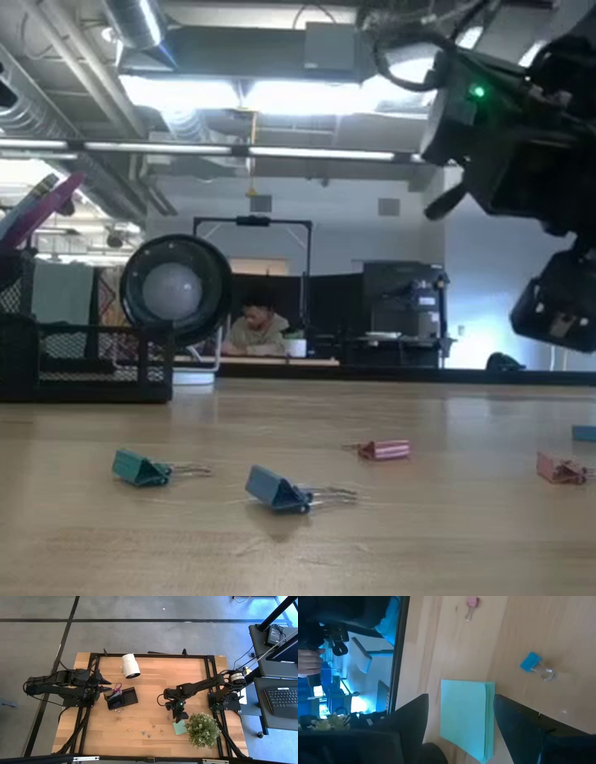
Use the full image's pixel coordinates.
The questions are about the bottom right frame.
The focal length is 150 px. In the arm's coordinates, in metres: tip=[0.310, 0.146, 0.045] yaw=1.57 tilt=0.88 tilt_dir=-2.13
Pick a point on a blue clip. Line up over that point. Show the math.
Blue clip: at (533, 663)
Spot straight below the gripper: (498, 700)
Error right in the picture ≈ 0.034 m
Error up in the picture ≈ 0.033 m
Picture right, in the arm's axes = (cos(yaw), sin(yaw)) = (cos(1.57), sin(1.57)) = (0.001, 1.000)
Picture up, in the arm's axes = (-sin(yaw), cos(yaw)) = (-1.000, 0.001)
Move = error right × picture right + error up × picture up = 0.034 × (0.001, 1.000) + 0.033 × (-1.000, 0.001) = (-0.033, 0.034) m
Target = tip + move = (0.310, 0.146) + (-0.033, 0.034) = (0.277, 0.180) m
Distance to move = √((-0.033)² + 0.034²) = 0.047 m
Lined up already (within 0.02 m)? 0.047 ≥ 0.02, so no
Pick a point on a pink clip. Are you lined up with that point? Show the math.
Pink clip: at (471, 604)
Spot straight below the gripper: (498, 700)
Error right in the picture ≈ -0.027 m
Error up in the picture ≈ 0.107 m
Picture right, in the arm's axes = (cos(yaw), sin(yaw)) = (cos(1.57), sin(1.57)) = (0.001, 1.000)
Picture up, in the arm's axes = (-sin(yaw), cos(yaw)) = (-1.000, 0.001)
Move = error right × picture right + error up × picture up = -0.027 × (0.001, 1.000) + 0.107 × (-1.000, 0.001) = (-0.107, -0.027) m
Target = tip + move = (0.310, 0.146) + (-0.107, -0.027) = (0.203, 0.119) m
Distance to move = √((-0.107)² + (-0.027)²) = 0.110 m
Lined up (within 0.02 m)? 0.110 ≥ 0.02, so no
